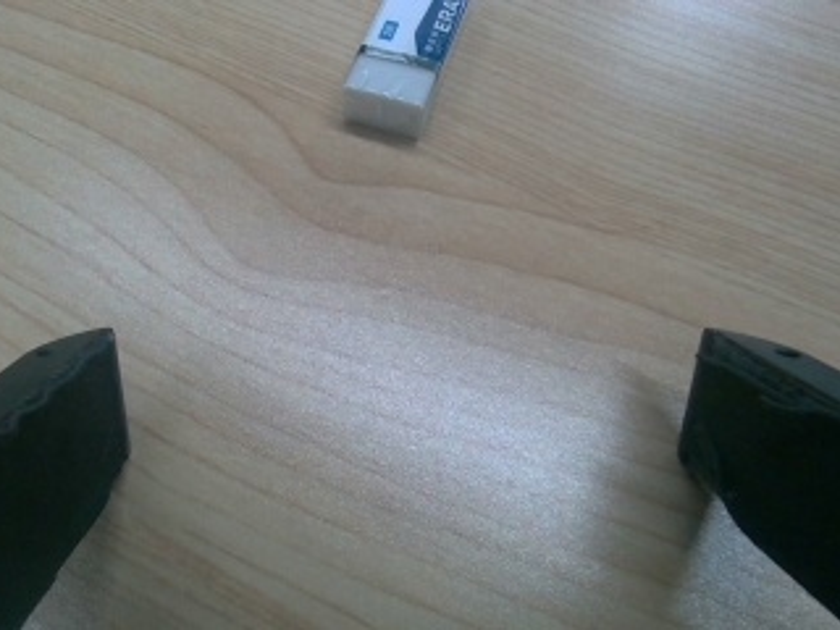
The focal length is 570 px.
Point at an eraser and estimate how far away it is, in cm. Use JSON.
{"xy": [392, 82], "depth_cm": 11.5}
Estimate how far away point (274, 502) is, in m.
0.093
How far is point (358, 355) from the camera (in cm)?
10.3
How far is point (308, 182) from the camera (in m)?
0.118
